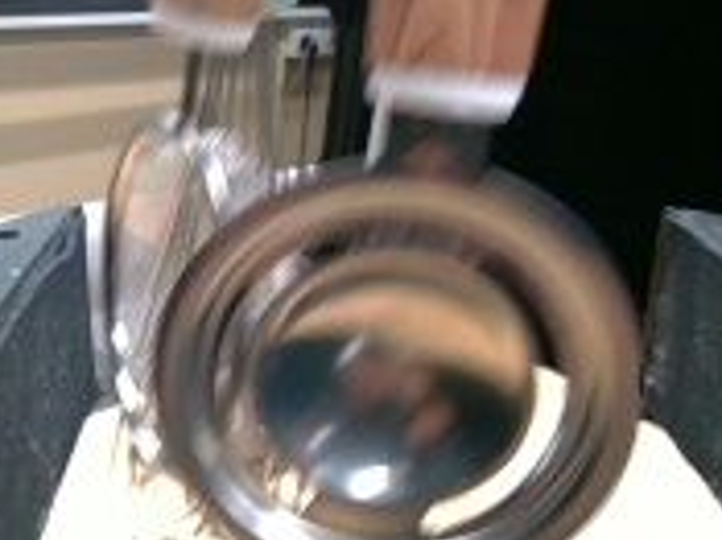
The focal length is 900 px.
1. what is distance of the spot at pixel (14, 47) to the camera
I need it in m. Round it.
1.50 metres
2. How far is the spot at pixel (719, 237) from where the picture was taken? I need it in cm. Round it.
11 centimetres
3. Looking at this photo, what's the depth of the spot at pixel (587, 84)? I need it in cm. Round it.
129 centimetres
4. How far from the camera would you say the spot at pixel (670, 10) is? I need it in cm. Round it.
119 centimetres
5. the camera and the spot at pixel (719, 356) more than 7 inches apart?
no
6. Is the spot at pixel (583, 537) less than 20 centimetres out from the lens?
no
